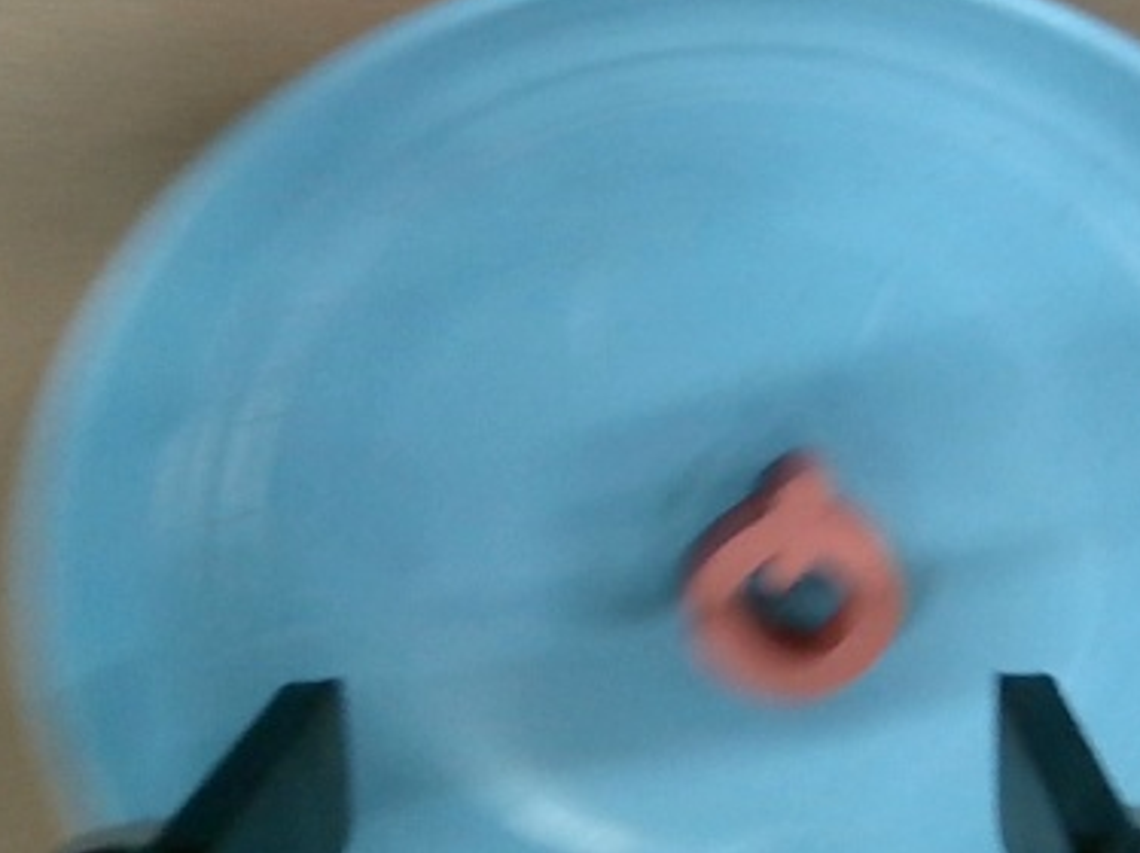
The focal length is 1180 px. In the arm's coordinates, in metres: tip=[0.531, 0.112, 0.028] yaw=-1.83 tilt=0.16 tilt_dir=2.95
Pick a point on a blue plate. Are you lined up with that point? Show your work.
Blue plate: pixel (641, 223)
Going straight down, the gripper lands at: (675, 612)
Gap right in the image: about -0.003 m
Gap up in the image: about 0.062 m
Image right, in the arm's axes = (cos(yaw), sin(yaw)) = (cos(-1.83), sin(-1.83)) = (-0.256, -0.967)
Image up, in the arm's axes = (-sin(yaw), cos(yaw)) = (0.967, -0.256)
Move = gap right * image right + gap up * image up = -0.003 * (-0.256, -0.967) + 0.062 * (0.967, -0.256) = (0.061, -0.013) m
New position = tip + move = (0.531, 0.112) + (0.061, -0.013) = (0.592, 0.099) m
Distance to move = sqrt(0.061^2 + (-0.013)^2) = 0.062 m
Lined up (within 0.02 m)? 0.062 >= 0.02, so no
